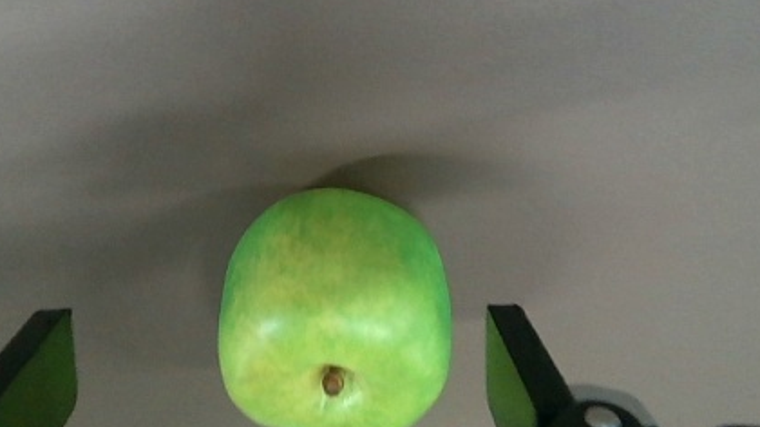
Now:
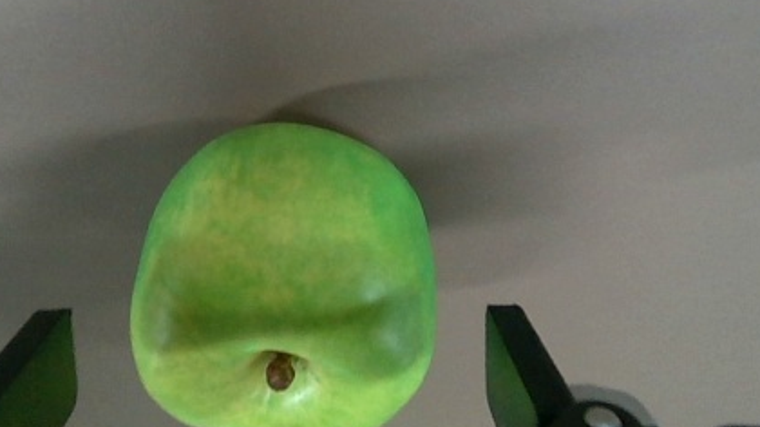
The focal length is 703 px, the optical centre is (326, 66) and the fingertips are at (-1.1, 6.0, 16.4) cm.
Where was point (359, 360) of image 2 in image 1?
[392, 372]
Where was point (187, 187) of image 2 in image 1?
[260, 240]
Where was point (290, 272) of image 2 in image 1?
[341, 304]
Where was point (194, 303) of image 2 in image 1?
[270, 328]
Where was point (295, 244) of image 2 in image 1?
[344, 284]
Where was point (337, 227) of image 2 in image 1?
[375, 271]
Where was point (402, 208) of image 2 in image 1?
[424, 256]
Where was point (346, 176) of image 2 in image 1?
[380, 232]
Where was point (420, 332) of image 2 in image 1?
[439, 349]
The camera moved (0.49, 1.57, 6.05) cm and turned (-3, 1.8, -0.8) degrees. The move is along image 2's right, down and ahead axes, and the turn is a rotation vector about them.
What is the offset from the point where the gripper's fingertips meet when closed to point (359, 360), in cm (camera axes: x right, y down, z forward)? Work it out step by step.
In image 1: (392, 372)
Lens distortion: small
With the camera's turn undone = (392, 372) rotated by (3, -1.8, 0.8) degrees = (365, 329)
Parallax in y = 329 − 360 = -31 px
Pixels from centre = 329 − 66 = 263 px
Depth = (focal length × move down − pixels from centre × move ahead) / parallax = (703 × 1.57 − 263 × 6.05) / (-31) = (1103.71 − 1591.15) / (-31) = -487.44 / (-31) = 15.7 cm
Right of the camera = (x − centre x) × depth / focal length = (359 − 326) × 15.7 / 703 = 0.7 cm
Down from the camera = (y − centre y) × depth / focal length = (360 − 66) × 15.7 / 703 = 6.6 cm
Offset = (right, down, depth) − fingertips = (0.7, 6.6, 15.7) − (-1.1, 6.0, 16.4) = (1.8, 0.6, -0.7) cm
Between the fingers? yes
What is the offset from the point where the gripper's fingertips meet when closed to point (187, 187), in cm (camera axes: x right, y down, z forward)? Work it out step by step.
In image 1: (260, 240)
Lens distortion: small
With the camera's turn undone = (260, 240) rotated by (3, -1.8, 0.8) degrees = (236, 201)
Parallax in x = 236 − 187 = 49 px
Pixels from centre = 236 − 326 = -90 px
Depth = (focal length × move right − pixels from centre × move ahead) / parallax = (703 × 0.49 − (-90) × 6.05) / 49 = (344.47 − (-544.5)) / 49 = 888.97 / 49 = 18.1 cm
Right of the camera = (x − centre x) × depth / focal length = (187 − 326) × 18.1 / 703 = -3.6 cm
Down from the camera = (y − centre y) × depth / focal length = (187 − 66) × 18.1 / 703 = 3.1 cm
Offset = (right, down, depth) − fingertips = (-3.6, 3.1, 18.1) − (-1.1, 6.0, 16.4) = (-2.5, -2.9, 1.7) cm
Between the fingers? no
